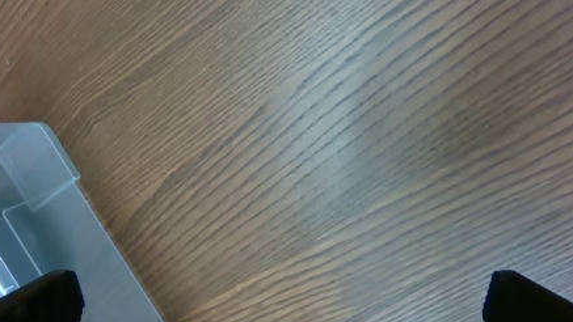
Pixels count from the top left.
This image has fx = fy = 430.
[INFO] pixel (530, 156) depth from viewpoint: 31.1 centimeters
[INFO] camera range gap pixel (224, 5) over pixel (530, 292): 26.2 centimeters
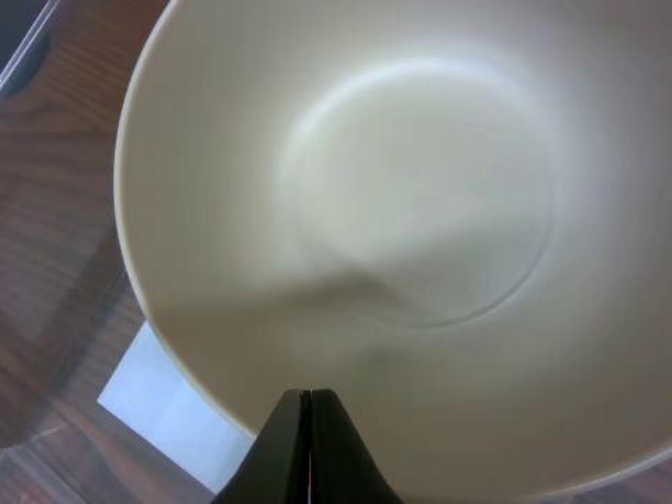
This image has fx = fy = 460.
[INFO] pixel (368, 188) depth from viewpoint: 18.0 centimeters
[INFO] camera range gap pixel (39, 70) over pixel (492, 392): 10.2 centimeters
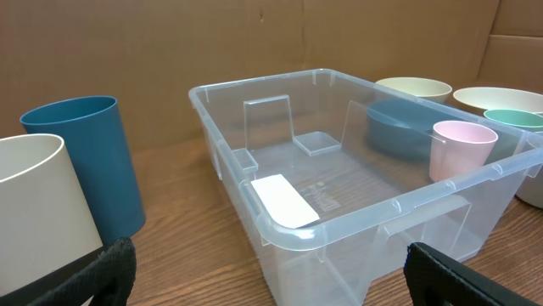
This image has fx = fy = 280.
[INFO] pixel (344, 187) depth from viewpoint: 42.0 centimeters
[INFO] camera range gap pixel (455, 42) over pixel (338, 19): 18.5 centimeters
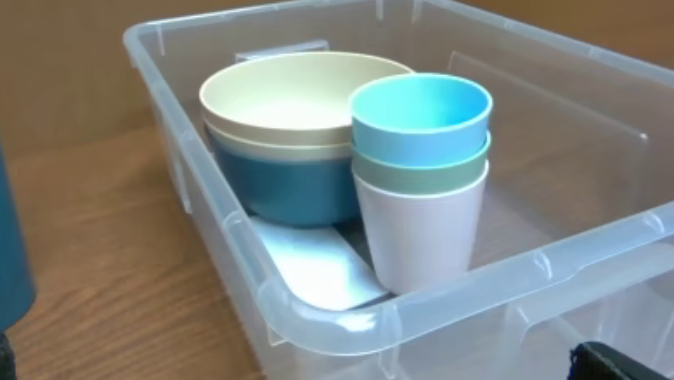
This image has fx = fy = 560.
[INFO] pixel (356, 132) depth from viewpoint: 31.3 centimeters
